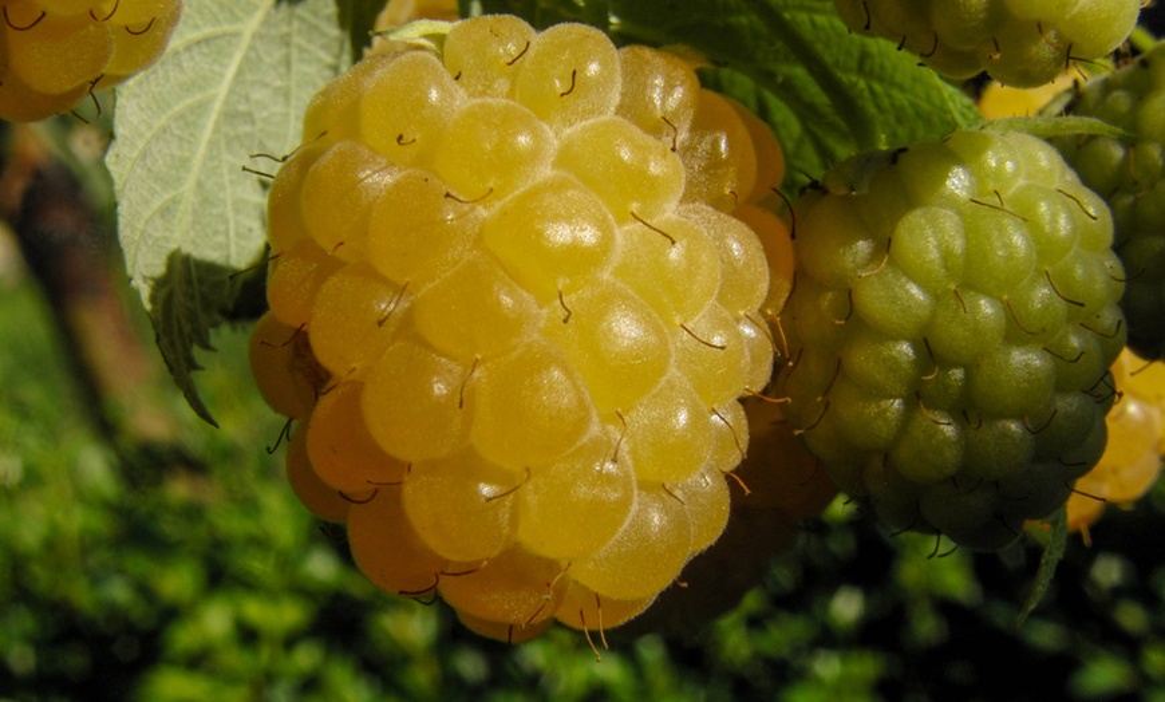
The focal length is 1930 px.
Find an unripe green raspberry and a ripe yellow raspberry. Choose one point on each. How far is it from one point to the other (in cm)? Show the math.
Unripe green raspberry: pixel (954, 332), depth ≈ 7.8 cm
Ripe yellow raspberry: pixel (525, 316), depth ≈ 6.9 cm
Offset across the image ≈ 1.7 cm
Depth offset = 7.8 − 6.9 = 0.9 cm
Straight-line distance = √(offset across the image² + depth offset²) = √(1.7² + 0.9²) = 1.9 cm
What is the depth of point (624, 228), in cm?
7.2
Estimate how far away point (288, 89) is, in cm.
9.2
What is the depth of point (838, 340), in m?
0.078
